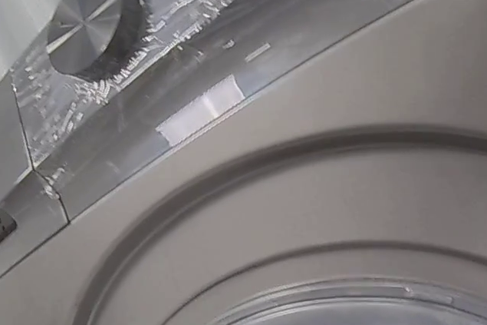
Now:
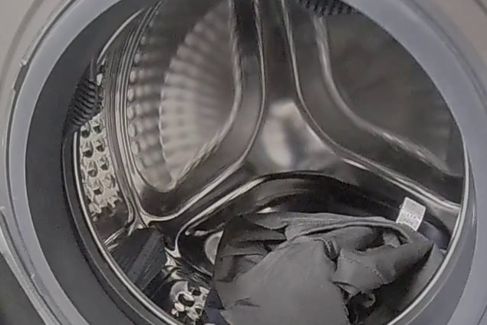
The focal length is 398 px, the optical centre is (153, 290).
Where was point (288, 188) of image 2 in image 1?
out of view
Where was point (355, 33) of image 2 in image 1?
hidden
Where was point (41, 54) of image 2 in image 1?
out of view
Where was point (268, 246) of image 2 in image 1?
out of view
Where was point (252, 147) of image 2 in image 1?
out of view
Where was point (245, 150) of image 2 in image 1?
out of view
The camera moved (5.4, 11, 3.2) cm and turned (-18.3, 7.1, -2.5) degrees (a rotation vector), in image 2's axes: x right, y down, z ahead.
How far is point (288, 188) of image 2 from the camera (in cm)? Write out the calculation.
Same point in image 1: out of view, so can't triangulate
Estimated depth ≈ 46.3 cm
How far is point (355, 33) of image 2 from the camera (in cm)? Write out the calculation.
Same point in image 1: hidden, so can't triangulate
Estimated depth ≈ 35.7 cm
